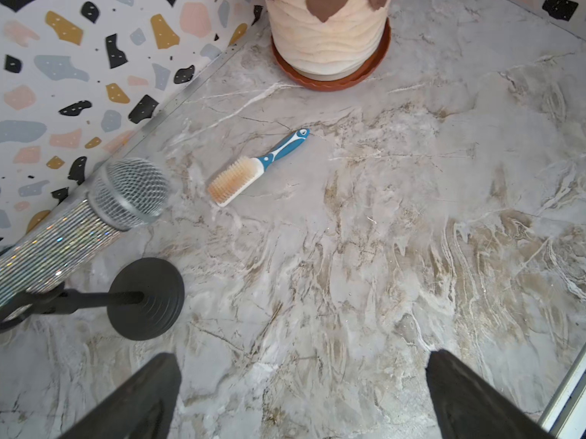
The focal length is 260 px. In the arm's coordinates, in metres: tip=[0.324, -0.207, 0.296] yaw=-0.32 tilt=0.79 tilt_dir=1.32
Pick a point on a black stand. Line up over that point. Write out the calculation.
Black stand: pixel (142, 300)
Spot straight below the gripper: (317, 323)
Gap right in the picture ≈ -0.253 m
Gap up in the picture ≈ 0.031 m
Picture right, in the arm's axes = (cos(yaw), sin(yaw)) = (cos(-0.32), sin(-0.32)) = (0.949, -0.315)
Picture up, in the arm's axes = (-sin(yaw), cos(yaw)) = (0.315, 0.949)
Move = gap right × picture right + gap up × picture up = -0.253 × (0.949, -0.315) + 0.031 × (0.315, 0.949) = (-0.230, 0.109) m
New position = tip + move = (0.324, -0.207) + (-0.230, 0.109) = (0.094, -0.098) m
Length of the move = √((-0.230)² + 0.109²) = 0.255 m
Lined up before moving (within 0.02 m)? 0.255 ≥ 0.02, so no
